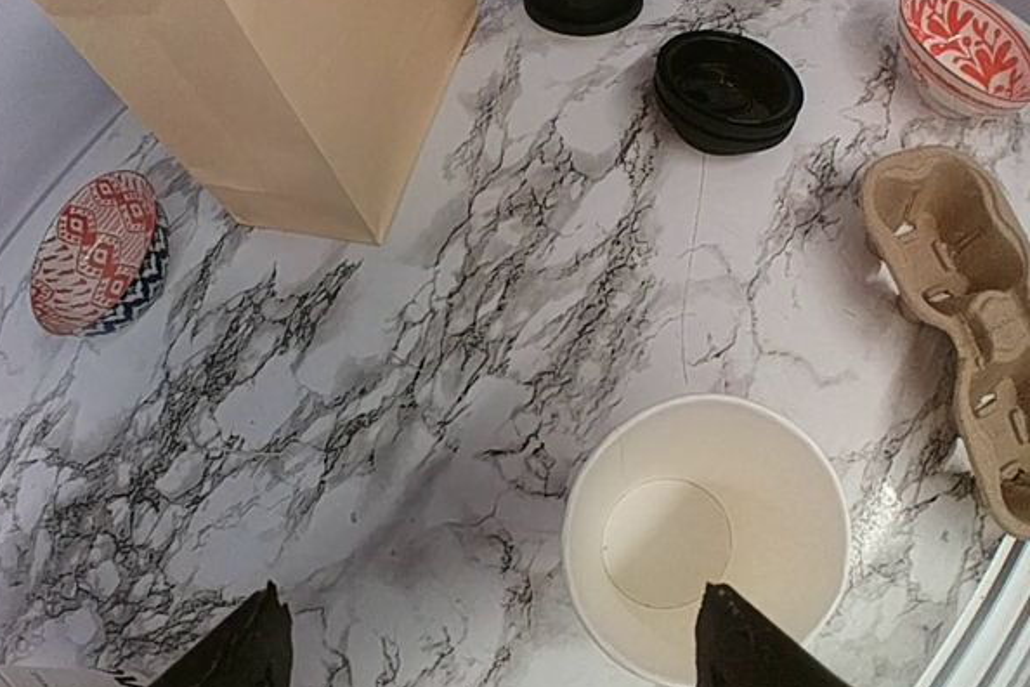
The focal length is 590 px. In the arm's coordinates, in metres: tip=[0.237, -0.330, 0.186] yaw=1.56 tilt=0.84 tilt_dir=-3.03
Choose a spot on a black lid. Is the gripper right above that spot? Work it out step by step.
Black lid: pixel (730, 96)
Spot straight below the gripper: (547, 579)
Gap right in the picture ≈ 0.127 m
Gap up in the picture ≈ 0.255 m
Picture right, in the arm's axes = (cos(yaw), sin(yaw)) = (cos(1.56), sin(1.56)) = (0.011, 1.000)
Picture up, in the arm's axes = (-sin(yaw), cos(yaw)) = (-1.000, 0.011)
Move = gap right * picture right + gap up * picture up = 0.127 * (0.011, 1.000) + 0.255 * (-1.000, 0.011) = (-0.254, 0.130) m
Target = tip + move = (0.237, -0.330) + (-0.254, 0.130) = (-0.017, -0.200) m
Length of the move = sqrt((-0.254)^2 + 0.130^2) = 0.285 m
Lined up (within 0.02 m)? 0.285 >= 0.02, so no
